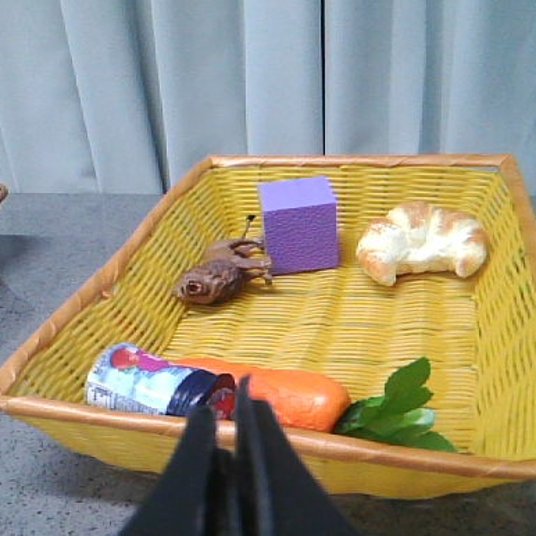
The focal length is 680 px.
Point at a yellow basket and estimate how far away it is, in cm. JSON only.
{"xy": [490, 331], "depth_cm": 44.4}
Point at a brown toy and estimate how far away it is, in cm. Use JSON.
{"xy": [228, 265], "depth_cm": 53.3}
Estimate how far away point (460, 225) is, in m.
0.524
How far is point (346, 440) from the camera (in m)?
0.303
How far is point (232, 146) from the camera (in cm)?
79.5
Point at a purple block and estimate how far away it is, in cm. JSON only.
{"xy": [299, 208], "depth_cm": 54.1}
